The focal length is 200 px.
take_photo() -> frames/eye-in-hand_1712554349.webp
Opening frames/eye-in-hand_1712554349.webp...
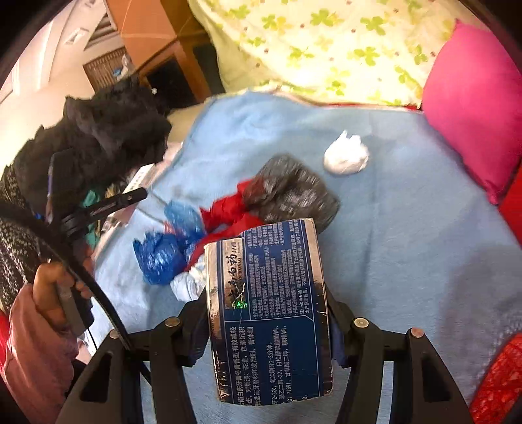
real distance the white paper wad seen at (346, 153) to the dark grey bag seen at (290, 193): 105 mm.
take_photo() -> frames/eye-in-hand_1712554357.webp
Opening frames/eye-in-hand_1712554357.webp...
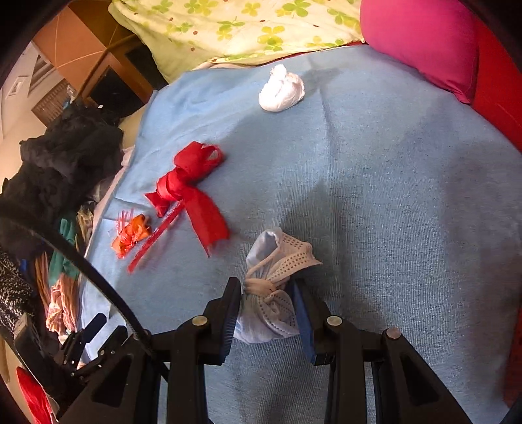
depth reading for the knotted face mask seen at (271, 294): 105 mm.
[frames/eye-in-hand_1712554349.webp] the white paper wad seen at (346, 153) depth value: 226 mm.
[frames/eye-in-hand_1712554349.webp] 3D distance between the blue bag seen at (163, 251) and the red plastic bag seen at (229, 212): 95 mm.
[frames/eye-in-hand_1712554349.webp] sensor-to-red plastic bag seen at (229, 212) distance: 251 mm.
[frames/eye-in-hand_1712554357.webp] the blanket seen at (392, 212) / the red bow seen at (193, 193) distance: 189 mm.
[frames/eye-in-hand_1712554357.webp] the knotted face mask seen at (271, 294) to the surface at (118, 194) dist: 462 mm.
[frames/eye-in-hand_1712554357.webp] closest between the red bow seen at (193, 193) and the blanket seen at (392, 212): The blanket.
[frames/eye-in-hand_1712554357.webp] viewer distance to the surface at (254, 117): 249 mm.
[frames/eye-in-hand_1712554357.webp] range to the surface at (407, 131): 137 mm.
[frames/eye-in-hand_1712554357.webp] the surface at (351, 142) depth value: 156 mm.
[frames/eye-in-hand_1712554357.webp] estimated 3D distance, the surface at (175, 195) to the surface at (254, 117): 151 mm.
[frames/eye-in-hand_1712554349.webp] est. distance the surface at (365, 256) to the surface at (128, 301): 327 mm.
